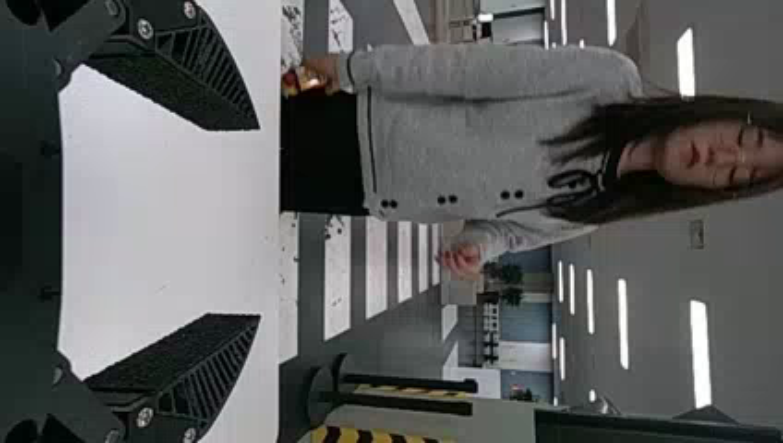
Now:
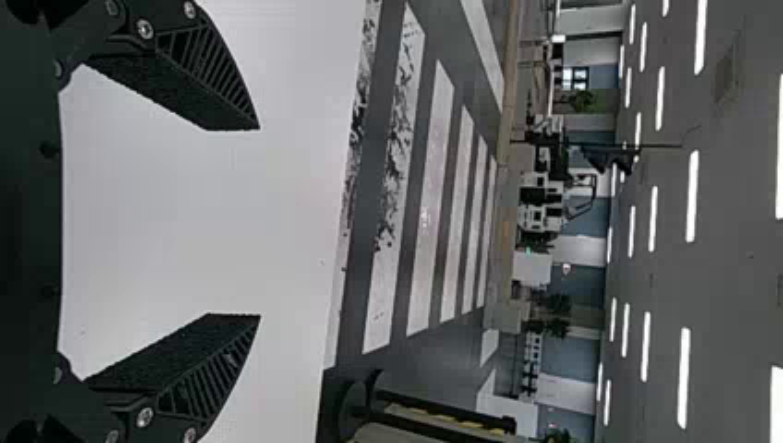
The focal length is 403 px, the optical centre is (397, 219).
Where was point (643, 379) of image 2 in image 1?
[590, 331]
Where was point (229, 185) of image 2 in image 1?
[166, 167]
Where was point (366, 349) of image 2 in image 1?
[328, 336]
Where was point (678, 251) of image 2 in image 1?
hidden
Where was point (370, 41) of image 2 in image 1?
[297, 29]
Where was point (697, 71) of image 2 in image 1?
[611, 42]
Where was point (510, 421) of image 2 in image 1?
[472, 383]
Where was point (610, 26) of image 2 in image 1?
[533, 3]
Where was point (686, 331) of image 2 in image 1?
[622, 282]
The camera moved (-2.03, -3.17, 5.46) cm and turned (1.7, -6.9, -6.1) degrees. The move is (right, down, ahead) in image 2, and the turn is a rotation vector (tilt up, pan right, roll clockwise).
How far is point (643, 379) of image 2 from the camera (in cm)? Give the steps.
Same point in image 1: (590, 331)
Lens distortion: small
Corrected for the turn = (590, 331) rotated by (-1.7, 6.9, 6.1) degrees = (641, 376)
Shift in y = 376 − 379 = -3 px, too small to triangulate
Depth by eye ≈ 728.5 cm
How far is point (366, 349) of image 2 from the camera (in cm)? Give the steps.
Same point in image 1: (328, 336)
Lens distortion: small
Corrected for the turn = (328, 336) rotated by (-1.7, 6.9, 6.1) degrees = (364, 342)
Shift in y = 342 − 349 = -7 px, too small to triangulate
Depth by eye ≈ 245.1 cm
